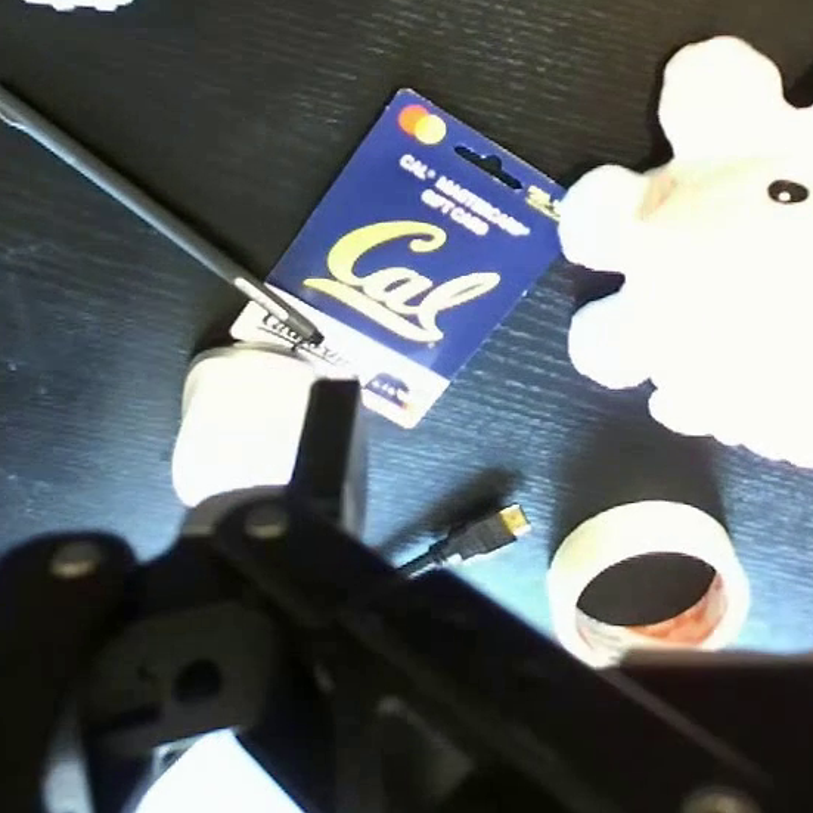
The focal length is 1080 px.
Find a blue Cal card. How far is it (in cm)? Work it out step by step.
Location: (425, 247)
Endpoints: (323, 197), (499, 321)
Span in the image = sqrt((499 - 323)^2 + (321 - 197)^2) = 215 px
Real span ≈ 9.1 cm
Depth = focal length * real span / span in the image = 1080 * 9.1 / 215 = 45.7 cm
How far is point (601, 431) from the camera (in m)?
0.499
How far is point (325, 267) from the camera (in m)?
0.440
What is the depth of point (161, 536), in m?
0.515
